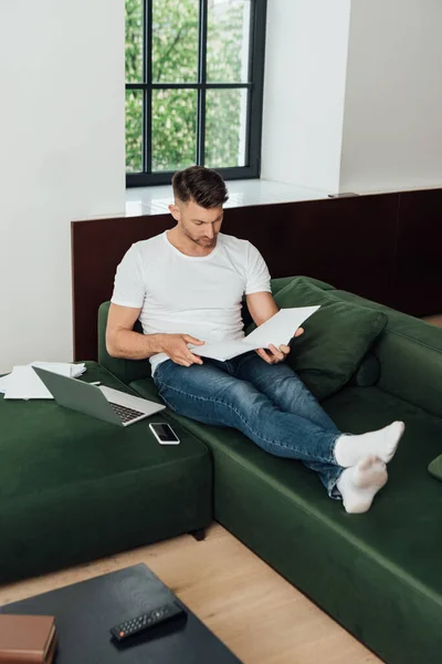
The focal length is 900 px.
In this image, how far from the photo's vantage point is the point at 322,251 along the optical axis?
4633 mm

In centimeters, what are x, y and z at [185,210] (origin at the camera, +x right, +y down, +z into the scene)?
(-12, -41, 307)

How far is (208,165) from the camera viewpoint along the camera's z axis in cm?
497

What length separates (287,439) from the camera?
8.75 ft

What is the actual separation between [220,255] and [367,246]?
1789mm

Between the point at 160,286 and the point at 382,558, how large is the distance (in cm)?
130

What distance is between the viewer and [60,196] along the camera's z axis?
383 cm

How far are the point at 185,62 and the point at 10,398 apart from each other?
235 centimetres

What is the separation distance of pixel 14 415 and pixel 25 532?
491 mm

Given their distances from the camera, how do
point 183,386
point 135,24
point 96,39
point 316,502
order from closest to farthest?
point 316,502, point 183,386, point 96,39, point 135,24

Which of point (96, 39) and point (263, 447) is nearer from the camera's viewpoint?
point (263, 447)

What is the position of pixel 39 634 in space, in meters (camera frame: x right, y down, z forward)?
(-0.36, 0.60, 1.78)

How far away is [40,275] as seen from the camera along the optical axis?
3869 millimetres

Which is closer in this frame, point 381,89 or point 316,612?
point 316,612

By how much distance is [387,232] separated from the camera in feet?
16.0

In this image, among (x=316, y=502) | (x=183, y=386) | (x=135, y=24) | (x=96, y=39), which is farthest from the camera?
(x=135, y=24)

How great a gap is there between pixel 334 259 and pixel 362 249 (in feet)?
0.68

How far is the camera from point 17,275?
3.82 meters

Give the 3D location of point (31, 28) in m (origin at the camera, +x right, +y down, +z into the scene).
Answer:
(-0.76, -1.21, 3.59)

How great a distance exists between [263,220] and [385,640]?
2.47 meters

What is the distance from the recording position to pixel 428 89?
16.4ft

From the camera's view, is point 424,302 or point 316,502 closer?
point 316,502

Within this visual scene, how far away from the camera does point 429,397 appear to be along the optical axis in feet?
10.0
